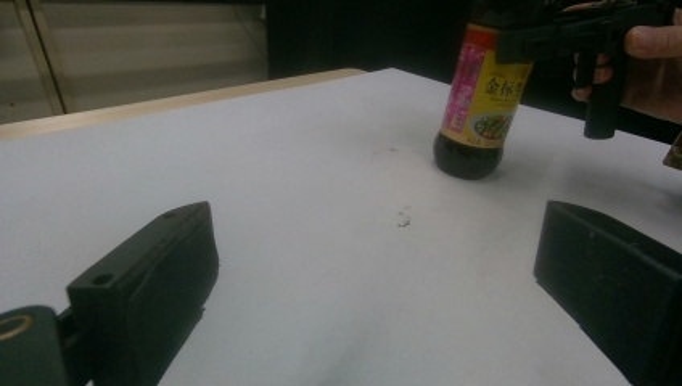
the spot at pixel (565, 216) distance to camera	8 cm.
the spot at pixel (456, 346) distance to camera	18 cm.
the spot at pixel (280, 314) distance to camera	18 cm.
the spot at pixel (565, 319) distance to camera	20 cm.
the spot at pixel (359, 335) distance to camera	18 cm.
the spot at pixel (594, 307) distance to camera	7 cm.
